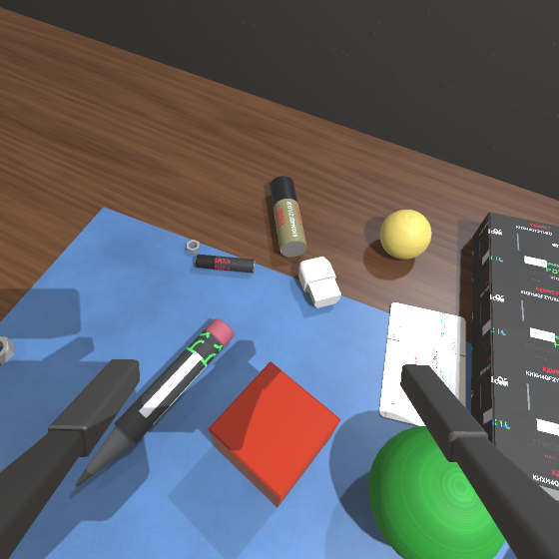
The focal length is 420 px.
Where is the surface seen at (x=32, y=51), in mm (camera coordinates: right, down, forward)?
(-281, -260, 479)

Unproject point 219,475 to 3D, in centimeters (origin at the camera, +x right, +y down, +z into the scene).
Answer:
(-3.5, 11.4, 24.5)

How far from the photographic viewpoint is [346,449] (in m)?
0.26

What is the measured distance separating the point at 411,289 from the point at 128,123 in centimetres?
31.3

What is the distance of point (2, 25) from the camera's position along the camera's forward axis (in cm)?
50.7

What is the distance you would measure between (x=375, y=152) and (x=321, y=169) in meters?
0.06

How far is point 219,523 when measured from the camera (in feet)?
0.76

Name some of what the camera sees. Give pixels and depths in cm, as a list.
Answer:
- marker (161, 395): 25.2 cm
- nut (193, 244): 33.4 cm
- plug (319, 281): 30.4 cm
- card (421, 345): 29.4 cm
- battery (225, 263): 31.5 cm
- ball (428, 502): 18.5 cm

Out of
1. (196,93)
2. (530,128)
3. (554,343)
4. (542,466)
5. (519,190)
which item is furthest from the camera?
(530,128)

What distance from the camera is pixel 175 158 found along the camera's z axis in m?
0.39

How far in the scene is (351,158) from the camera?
1.309 ft

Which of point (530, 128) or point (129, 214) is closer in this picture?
point (129, 214)

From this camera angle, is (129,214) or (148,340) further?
(129,214)

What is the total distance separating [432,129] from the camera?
606 mm

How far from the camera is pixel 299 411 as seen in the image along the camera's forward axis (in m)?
0.22

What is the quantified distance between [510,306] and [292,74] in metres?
0.51

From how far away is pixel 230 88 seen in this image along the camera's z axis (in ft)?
1.49

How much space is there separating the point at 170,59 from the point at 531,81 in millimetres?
565
